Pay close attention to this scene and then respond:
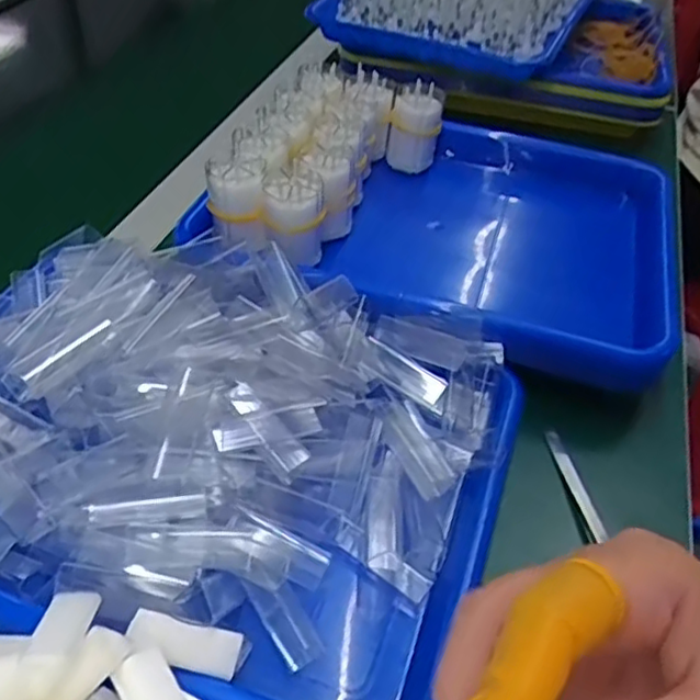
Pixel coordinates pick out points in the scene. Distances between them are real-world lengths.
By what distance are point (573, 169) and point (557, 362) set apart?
0.803 feet

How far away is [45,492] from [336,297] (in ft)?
0.632

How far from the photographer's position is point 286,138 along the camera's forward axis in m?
0.522

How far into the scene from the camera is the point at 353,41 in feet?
2.503

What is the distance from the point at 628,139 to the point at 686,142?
1.287 ft

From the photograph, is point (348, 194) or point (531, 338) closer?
point (531, 338)

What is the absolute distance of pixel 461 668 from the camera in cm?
18.4

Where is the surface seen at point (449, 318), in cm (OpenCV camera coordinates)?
(6.2, -1.9, 43.9)

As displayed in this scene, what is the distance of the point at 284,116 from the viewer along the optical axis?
0.534 m

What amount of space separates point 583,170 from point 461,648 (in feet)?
1.675

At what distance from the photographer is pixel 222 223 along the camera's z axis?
0.489 m

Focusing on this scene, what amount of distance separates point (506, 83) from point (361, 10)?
6.89 inches

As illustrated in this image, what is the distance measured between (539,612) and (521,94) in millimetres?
668

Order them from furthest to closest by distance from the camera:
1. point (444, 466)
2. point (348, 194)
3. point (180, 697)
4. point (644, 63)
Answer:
point (644, 63)
point (348, 194)
point (444, 466)
point (180, 697)

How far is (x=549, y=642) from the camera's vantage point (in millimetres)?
165

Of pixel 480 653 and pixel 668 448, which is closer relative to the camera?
pixel 480 653

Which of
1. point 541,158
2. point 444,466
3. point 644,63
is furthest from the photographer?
point 644,63

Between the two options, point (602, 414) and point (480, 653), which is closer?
point (480, 653)

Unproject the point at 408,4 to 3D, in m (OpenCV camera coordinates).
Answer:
(0.062, -0.367, 0.749)

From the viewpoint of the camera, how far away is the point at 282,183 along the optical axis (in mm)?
466

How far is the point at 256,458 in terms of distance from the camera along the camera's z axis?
359 millimetres

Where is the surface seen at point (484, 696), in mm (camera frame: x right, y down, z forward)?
(31, 79, 162)

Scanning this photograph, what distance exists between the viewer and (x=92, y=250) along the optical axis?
430mm
